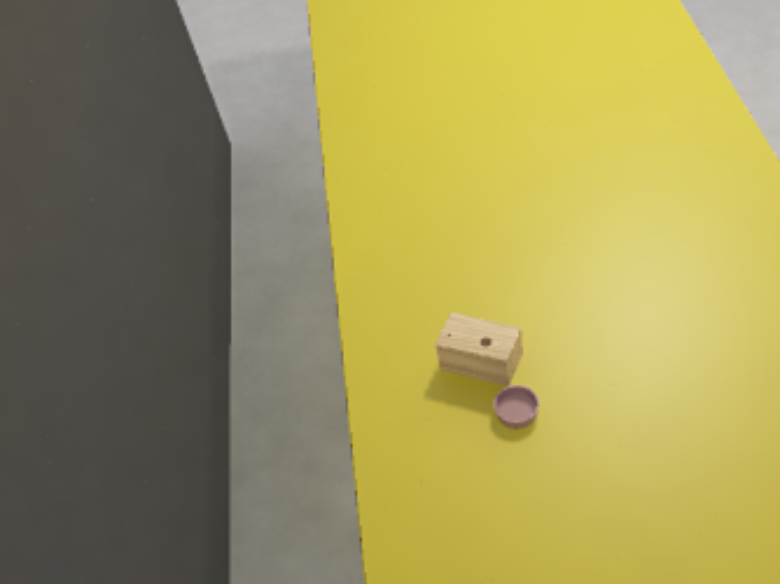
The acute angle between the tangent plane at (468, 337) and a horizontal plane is 1 deg.
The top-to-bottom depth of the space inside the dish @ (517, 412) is 1.2 cm.
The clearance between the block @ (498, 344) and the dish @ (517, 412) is 1.1 cm.
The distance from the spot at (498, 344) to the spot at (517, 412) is 8.1 cm.
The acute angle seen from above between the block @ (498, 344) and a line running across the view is 24 deg.
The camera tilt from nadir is 43 deg.
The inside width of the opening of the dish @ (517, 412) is 4.7 cm.
